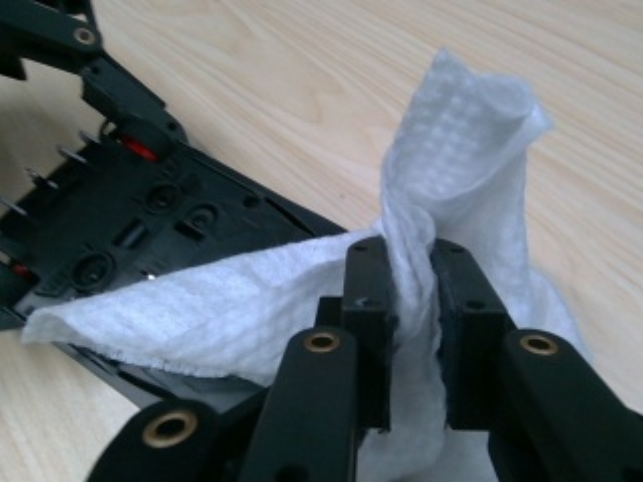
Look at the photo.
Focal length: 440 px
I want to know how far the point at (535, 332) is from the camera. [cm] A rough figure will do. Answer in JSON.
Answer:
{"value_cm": 7}
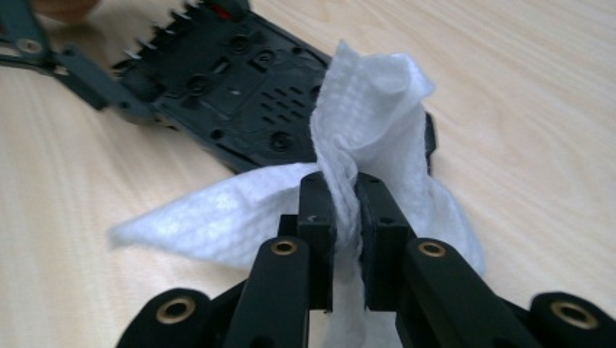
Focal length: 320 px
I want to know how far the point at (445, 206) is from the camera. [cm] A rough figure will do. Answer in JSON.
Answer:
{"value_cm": 11}
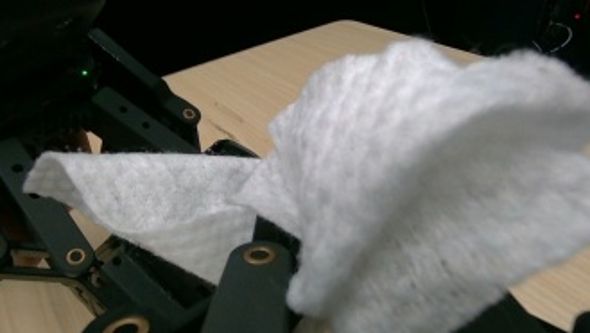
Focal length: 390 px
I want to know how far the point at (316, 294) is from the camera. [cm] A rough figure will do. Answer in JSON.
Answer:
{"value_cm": 7}
